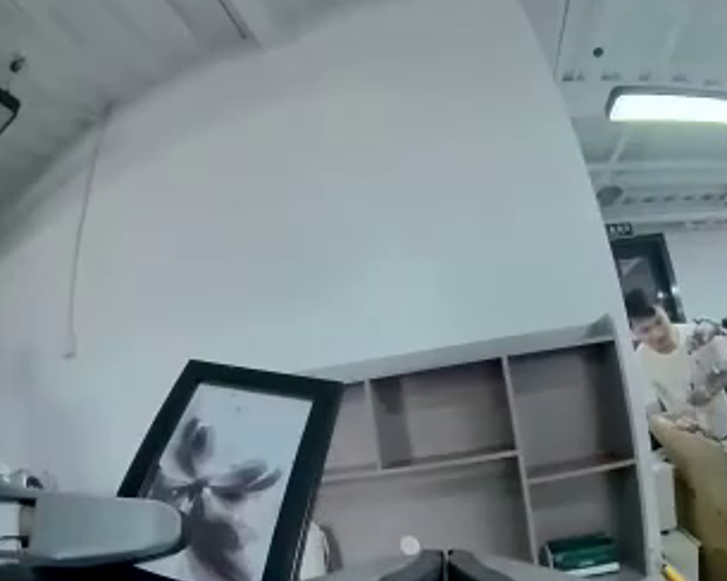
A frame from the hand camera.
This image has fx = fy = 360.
Prompt: Looking at this photo, is the shelf at pixel (487, 441) or the surface at (184, 405) farther from where the picture was taken?
(A) the shelf at pixel (487, 441) (B) the surface at (184, 405)
Response: (A)

Prompt: Please tell me the depth of the surface at (661, 272) as seen from the camera.
(A) 5.060 m (B) 2.996 m (C) 8.546 m
Response: (B)

Prompt: Give the depth of the surface at (263, 101) relative to the camera.
(A) 1.384 m (B) 2.340 m (C) 3.955 m
Response: (A)

Prompt: Is the surface at (718, 236) less than 5 m out from the lens?
(A) No (B) Yes
Response: (B)

Prompt: What's the depth of the surface at (251, 553) in this frame?
(A) 0.079 m (B) 0.293 m (C) 0.041 m (D) 0.152 m
Response: (D)

Prompt: does the surface at (218, 477) sit further than 0.24 m away from the lens
(A) No (B) Yes
Response: (A)

